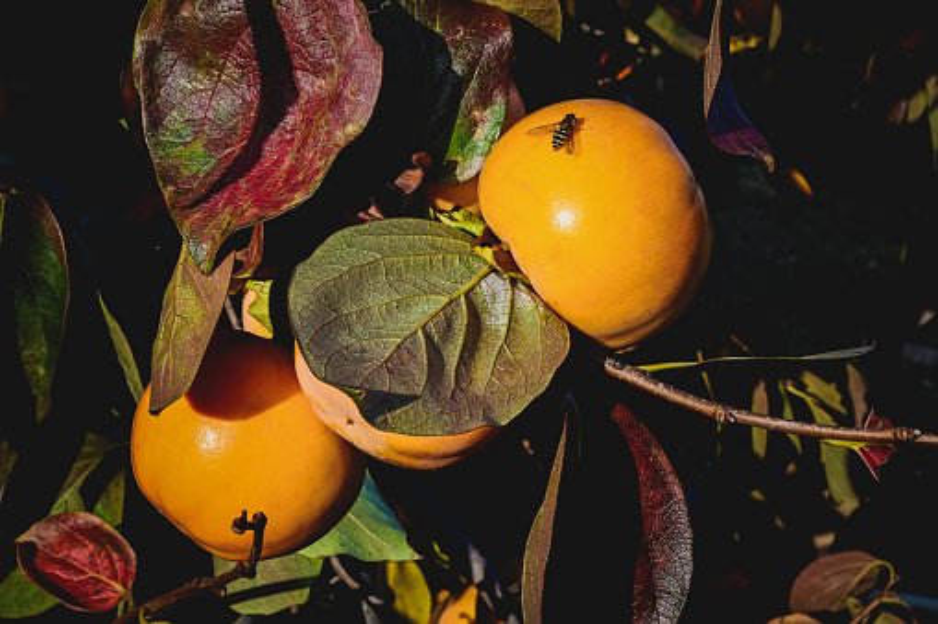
Operator: Let's figure out how wide the sunlit leaf at x=421, y=326 is.
Robot: 2.3 inches
Operator: would the red leaf at x=78, y=560 be more than 0.49 inches across
Robot: yes
Operator: closest to cam between the red leaf at x=78, y=560 and the persimmon at x=599, y=218?
Robot: the persimmon
Operator: Looking at the persimmon at x=599, y=218, how wide is it?
Robot: 2.7 inches
Operator: Work out how far the sunlit leaf at x=421, y=326 is from the camera's viewpoint.
Robot: 12.0 inches
